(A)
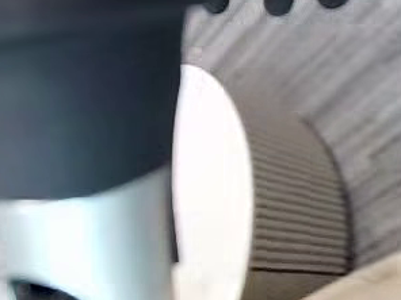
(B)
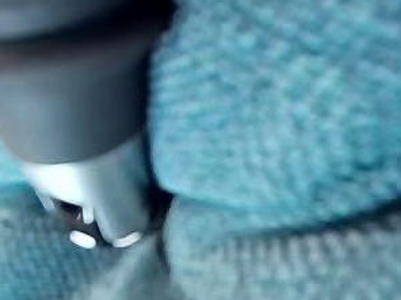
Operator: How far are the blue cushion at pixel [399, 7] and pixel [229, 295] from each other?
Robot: 0.052 meters.
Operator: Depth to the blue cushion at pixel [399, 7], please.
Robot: 0.045 meters.
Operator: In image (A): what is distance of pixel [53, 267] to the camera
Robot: 0.065 meters.
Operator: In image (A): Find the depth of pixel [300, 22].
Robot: 0.800 meters.
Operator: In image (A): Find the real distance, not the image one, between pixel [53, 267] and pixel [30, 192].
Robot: 0.012 meters.
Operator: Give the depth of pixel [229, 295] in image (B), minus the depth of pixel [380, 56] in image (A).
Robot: -0.577 meters.
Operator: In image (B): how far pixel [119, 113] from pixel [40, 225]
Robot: 0.033 meters.
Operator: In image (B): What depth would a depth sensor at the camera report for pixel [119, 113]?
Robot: 0.063 meters.
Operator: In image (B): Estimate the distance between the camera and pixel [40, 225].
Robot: 0.081 meters.
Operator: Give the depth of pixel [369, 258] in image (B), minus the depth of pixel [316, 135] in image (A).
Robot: -0.656 meters.
